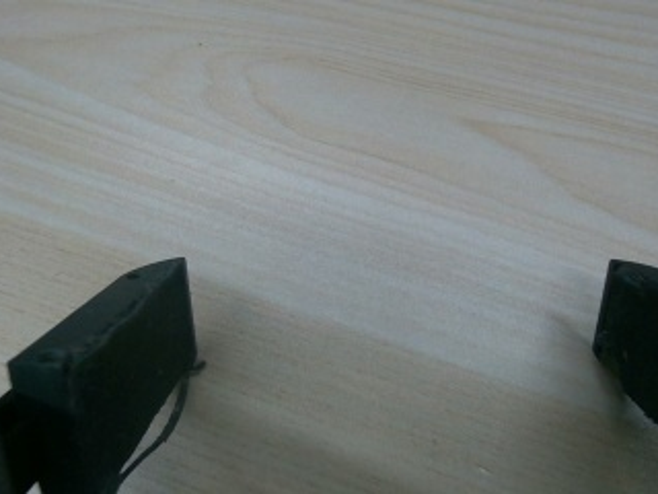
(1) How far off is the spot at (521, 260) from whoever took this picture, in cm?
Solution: Looks like 10.6 cm.
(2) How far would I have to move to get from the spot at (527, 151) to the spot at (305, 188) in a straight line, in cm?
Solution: I get 6.3 cm.
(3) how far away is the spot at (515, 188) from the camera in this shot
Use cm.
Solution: Roughly 11.6 cm from the viewpoint.
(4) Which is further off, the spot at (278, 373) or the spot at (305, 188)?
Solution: The spot at (305, 188) is the farther one.
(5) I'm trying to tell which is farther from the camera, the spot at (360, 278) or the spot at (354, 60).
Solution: The more distant is the spot at (354, 60).
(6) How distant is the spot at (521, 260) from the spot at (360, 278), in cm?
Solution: That's roughly 4.0 cm.
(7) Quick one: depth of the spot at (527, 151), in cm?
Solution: 12.2 cm or so.
